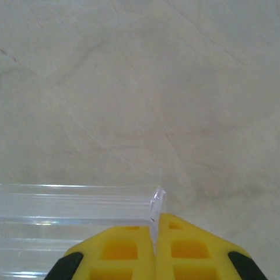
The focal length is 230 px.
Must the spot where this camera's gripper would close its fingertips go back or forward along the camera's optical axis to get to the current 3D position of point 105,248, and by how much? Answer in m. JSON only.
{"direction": "back", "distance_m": 0.024}

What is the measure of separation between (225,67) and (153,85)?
0.040 metres

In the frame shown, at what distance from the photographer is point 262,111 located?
0.122 m

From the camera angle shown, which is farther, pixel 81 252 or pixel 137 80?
pixel 137 80

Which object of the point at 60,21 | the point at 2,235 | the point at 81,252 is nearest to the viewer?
the point at 81,252

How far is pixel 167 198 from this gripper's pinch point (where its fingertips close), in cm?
5.3

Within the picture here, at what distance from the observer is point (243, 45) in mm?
117

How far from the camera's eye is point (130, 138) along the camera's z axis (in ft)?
0.464

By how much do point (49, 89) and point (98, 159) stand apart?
0.175ft

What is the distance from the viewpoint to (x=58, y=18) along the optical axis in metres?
0.136

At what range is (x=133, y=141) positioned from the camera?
5.57 inches

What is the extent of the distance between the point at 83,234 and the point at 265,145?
0.428ft

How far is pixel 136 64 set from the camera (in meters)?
0.131

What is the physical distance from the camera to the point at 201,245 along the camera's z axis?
6.8cm

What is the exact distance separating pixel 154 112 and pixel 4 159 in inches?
4.43

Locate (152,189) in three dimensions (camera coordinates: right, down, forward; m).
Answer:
(0.008, 0.031, 0.145)

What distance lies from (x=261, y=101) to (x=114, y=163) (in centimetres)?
9.3

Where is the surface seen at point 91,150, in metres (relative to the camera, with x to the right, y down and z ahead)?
(-0.031, 0.007, 0.149)

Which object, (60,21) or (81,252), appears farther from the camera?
(60,21)

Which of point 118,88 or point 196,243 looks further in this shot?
point 118,88

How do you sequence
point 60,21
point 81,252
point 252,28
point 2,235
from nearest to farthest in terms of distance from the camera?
point 81,252 → point 252,28 → point 60,21 → point 2,235

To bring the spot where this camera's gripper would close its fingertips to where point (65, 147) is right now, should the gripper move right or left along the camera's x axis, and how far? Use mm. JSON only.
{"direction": "left", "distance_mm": 54}

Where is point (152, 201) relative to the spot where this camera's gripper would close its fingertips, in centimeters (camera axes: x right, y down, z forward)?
(0.2, 0.2, 4.3)

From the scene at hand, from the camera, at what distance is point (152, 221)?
0.082 metres

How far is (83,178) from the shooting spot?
154 mm

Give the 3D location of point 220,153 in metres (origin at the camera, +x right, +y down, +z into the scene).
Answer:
(0.047, 0.008, 0.132)

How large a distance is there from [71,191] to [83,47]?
9.1cm
